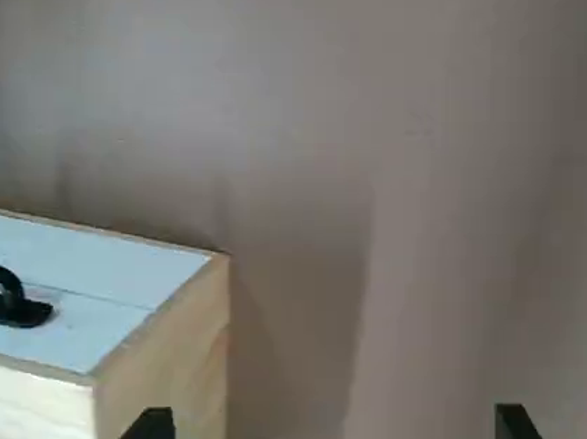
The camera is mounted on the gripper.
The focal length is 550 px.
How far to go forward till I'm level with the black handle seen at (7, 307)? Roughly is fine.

23 centimetres

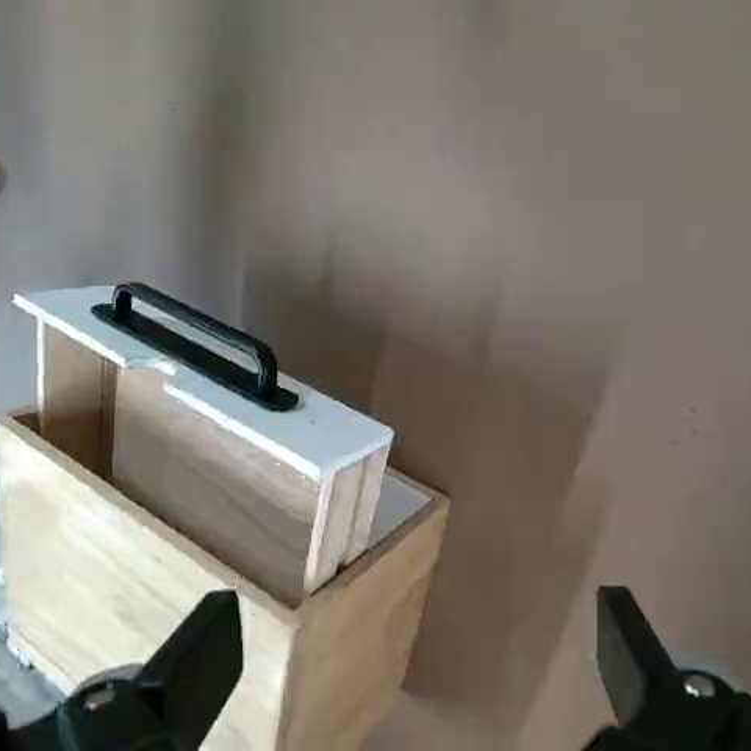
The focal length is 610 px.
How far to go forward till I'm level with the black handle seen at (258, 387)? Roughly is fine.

27 centimetres

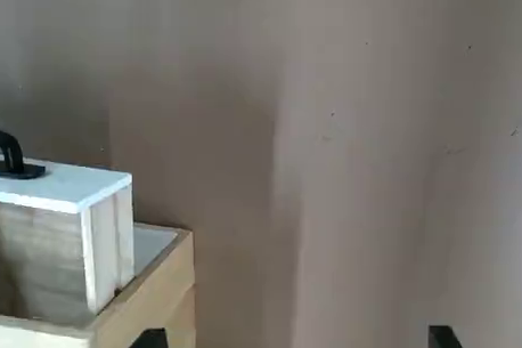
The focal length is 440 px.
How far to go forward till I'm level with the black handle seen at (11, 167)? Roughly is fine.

22 centimetres

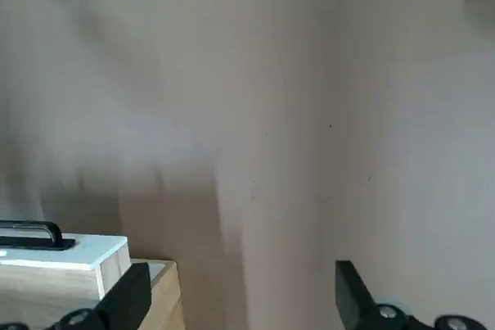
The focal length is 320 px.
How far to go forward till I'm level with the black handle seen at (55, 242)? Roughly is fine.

28 centimetres

